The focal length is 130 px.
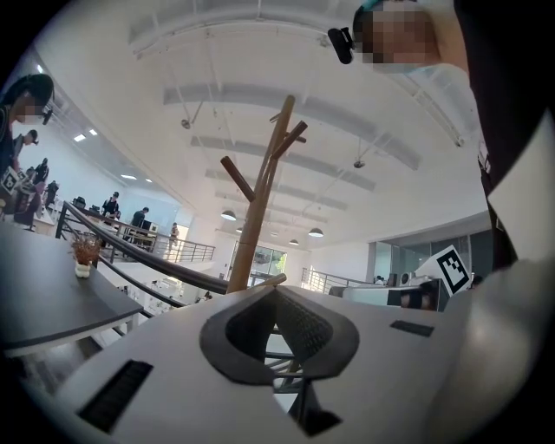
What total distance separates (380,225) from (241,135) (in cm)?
464.3

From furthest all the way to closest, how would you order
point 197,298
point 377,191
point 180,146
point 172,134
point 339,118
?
point 197,298, point 377,191, point 180,146, point 172,134, point 339,118

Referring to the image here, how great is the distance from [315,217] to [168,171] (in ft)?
18.324

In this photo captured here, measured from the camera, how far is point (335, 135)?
231.3cm

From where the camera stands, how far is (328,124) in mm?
2005

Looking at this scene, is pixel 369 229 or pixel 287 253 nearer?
pixel 369 229

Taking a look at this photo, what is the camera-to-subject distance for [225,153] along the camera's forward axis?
358.6 cm

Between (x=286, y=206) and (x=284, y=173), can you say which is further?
(x=286, y=206)

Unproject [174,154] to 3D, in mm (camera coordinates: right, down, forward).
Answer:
(-2814, -1857, 2861)

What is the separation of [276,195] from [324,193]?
1.826m

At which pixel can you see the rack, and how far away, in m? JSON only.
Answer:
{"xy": [260, 208], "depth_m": 0.226}

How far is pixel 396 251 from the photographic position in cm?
381.9

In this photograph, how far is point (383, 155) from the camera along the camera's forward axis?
2.175 metres

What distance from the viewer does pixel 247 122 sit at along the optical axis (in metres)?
2.521

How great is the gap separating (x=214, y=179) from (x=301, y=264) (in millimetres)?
5615

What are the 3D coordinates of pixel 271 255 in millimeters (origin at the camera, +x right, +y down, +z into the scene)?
(-248, 1777, 6779)

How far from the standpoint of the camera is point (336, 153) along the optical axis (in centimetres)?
280.6

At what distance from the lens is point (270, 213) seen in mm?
6610
